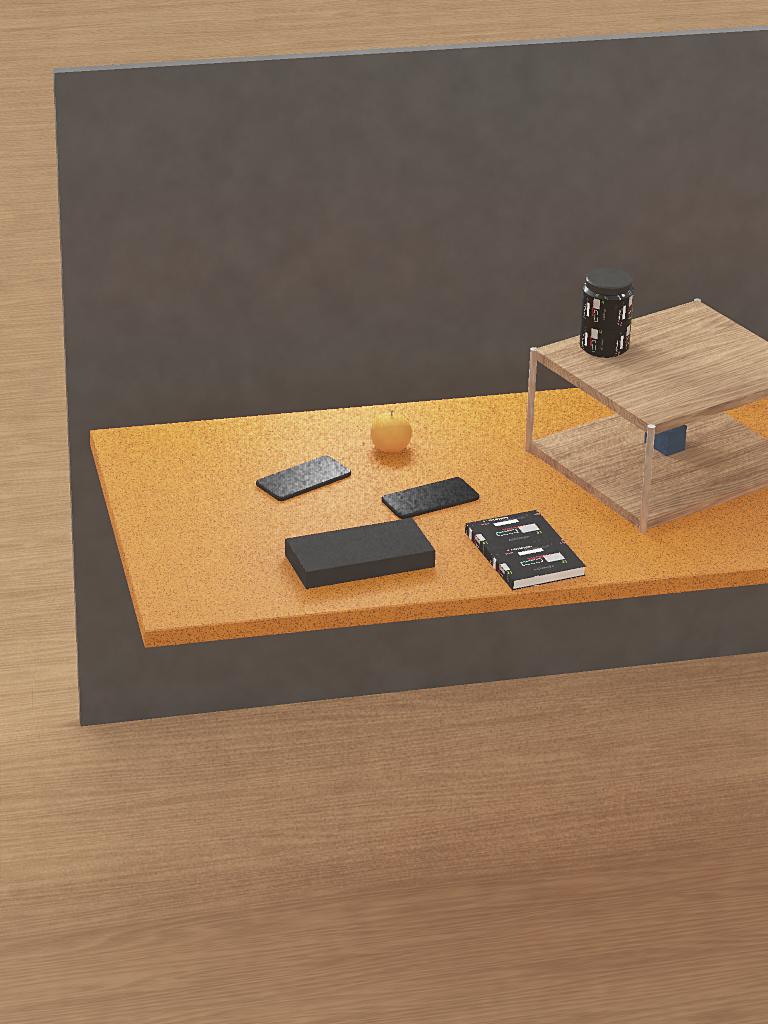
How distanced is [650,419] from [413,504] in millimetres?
397

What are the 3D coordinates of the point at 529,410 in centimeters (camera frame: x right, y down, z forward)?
(23.4, -16.3, 436.8)

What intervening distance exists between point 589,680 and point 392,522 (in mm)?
1142

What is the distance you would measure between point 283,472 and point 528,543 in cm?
43.6

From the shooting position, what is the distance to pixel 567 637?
5.156m

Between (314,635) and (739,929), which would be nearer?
(739,929)

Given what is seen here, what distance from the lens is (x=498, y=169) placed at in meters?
4.621

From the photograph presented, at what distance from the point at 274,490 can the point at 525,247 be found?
0.742 m

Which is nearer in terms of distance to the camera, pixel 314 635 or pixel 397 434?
pixel 397 434

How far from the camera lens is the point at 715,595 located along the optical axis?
5183 millimetres

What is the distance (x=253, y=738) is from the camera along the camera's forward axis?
499.2cm

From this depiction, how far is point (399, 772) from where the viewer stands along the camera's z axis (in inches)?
193.40

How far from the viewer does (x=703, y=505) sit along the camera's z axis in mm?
4258

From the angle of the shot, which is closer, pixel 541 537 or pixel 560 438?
pixel 541 537

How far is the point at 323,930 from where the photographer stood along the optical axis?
4.527 metres

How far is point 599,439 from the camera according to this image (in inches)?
173.83

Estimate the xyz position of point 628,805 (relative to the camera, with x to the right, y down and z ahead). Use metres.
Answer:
(0.435, 0.523, 4.844)
